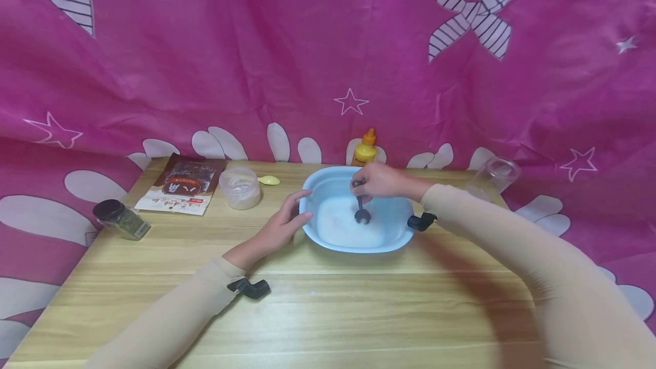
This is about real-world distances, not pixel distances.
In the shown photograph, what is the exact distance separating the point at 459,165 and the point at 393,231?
0.37 meters

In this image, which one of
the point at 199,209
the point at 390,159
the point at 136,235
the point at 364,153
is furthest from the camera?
the point at 390,159

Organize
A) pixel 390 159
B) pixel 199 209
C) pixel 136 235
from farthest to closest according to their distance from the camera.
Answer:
1. pixel 390 159
2. pixel 199 209
3. pixel 136 235

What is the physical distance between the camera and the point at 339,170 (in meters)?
0.60

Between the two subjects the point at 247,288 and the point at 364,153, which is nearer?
the point at 247,288

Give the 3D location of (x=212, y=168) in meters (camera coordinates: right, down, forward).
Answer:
(-0.331, -0.046, 0.645)

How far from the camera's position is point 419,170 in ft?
2.49

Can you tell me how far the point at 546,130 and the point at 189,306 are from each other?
30.93 inches

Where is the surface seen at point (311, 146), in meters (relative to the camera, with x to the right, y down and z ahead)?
(-0.063, -0.118, 0.666)

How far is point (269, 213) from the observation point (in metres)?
0.61

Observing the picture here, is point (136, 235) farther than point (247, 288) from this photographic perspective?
Yes

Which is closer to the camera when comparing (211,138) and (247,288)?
(247,288)

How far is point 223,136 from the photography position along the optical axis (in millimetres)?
607

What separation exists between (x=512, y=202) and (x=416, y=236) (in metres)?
0.33

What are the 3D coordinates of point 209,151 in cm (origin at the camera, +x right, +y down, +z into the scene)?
(-33.6, -9.8, 64.0)

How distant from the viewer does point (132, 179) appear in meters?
0.59

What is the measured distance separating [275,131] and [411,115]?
34.0 centimetres

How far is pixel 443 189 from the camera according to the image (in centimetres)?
39.4

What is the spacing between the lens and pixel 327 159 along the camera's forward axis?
0.71 metres

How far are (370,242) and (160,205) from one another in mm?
490

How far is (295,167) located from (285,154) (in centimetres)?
5.1

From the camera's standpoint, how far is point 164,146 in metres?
0.60

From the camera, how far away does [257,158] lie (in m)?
0.70
